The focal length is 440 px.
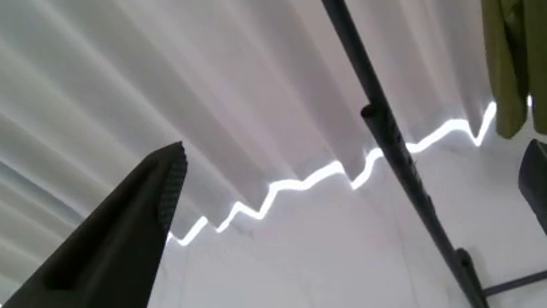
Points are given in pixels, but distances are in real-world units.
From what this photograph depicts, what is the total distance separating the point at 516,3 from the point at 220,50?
808 mm

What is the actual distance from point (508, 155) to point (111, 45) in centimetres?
116.1

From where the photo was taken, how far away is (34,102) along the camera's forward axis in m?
1.28

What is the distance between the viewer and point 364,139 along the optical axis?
144.4cm

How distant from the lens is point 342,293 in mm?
1225

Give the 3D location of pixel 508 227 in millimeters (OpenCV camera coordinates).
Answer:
(629, 198, 1095)

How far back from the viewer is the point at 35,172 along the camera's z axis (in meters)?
1.44

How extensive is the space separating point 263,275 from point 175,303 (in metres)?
0.34

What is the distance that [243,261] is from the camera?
4.914ft

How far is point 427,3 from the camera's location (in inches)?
43.63

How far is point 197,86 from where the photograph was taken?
1317 mm

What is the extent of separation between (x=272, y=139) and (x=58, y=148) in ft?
2.16

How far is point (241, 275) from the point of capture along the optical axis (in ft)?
4.78

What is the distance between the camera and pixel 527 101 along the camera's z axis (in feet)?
2.29

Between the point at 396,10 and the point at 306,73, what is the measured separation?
0.996 ft

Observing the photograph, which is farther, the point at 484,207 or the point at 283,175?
the point at 283,175

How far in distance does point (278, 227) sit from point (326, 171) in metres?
0.26

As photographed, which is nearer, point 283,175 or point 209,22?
point 209,22

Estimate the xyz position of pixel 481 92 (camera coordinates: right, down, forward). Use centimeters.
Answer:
(65.1, -19.3, 130.2)

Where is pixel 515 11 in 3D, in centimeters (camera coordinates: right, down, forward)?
(34.6, -20.5, 59.2)

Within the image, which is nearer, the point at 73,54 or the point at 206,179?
the point at 73,54
